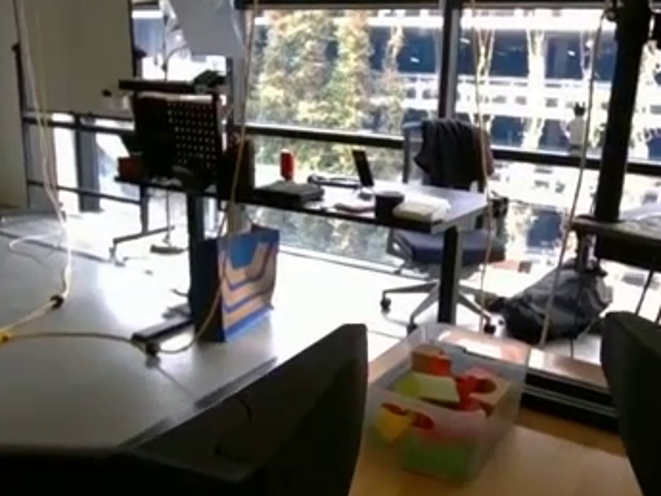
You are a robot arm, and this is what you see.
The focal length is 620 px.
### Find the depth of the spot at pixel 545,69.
10.2 feet

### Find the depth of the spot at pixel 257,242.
11.1 feet

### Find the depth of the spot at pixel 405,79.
11.5 feet

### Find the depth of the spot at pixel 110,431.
7.8 feet

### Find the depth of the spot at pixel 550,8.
10.0 feet

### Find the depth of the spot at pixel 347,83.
12.1 feet

